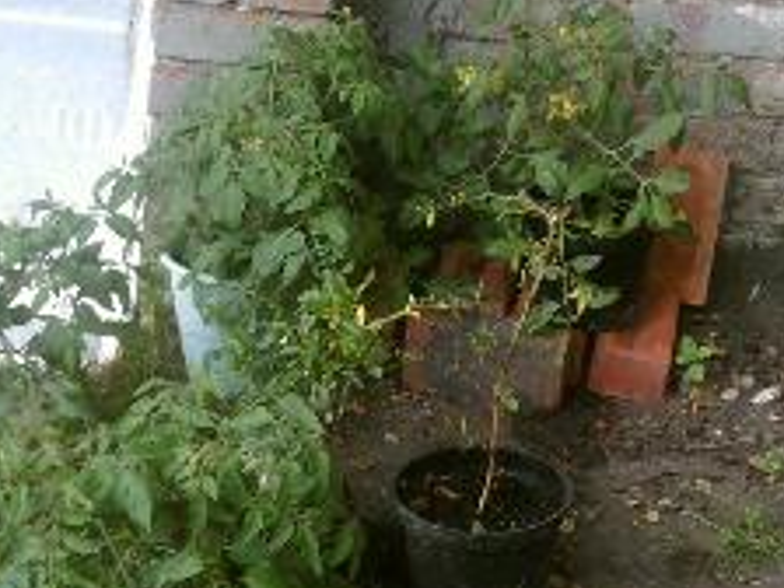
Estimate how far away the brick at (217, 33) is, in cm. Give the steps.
Opposite edges: (160, 4), (288, 19)
Physical span ≈ 25.6 cm
Apparent span = √((288 − 160)² + (19 − 4)²) = 129 px
Focal length ≈ 1670 px
Distance = focal length × physical span ÷ apparent span = 1670 × 25.6 ÷ 129 = 331.4 cm
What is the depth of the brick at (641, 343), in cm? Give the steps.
Opposite edges: (648, 296), (648, 405)
Physical span ≈ 21.9 cm
Apparent span = 405 − 296 = 109 px
Distance = focal length × physical span ÷ apparent span = 1670 × 21.9 ÷ 109 = 335.5 cm
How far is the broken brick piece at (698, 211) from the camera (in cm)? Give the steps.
Opposite edges: (707, 147), (681, 305)
Physical span ≈ 32.1 cm
Apparent span = √((707 − 681)² + (305 − 147)²) = 160 px
Distance = focal length × physical span ÷ apparent span = 1670 × 32.1 ÷ 160 = 335.0 cm
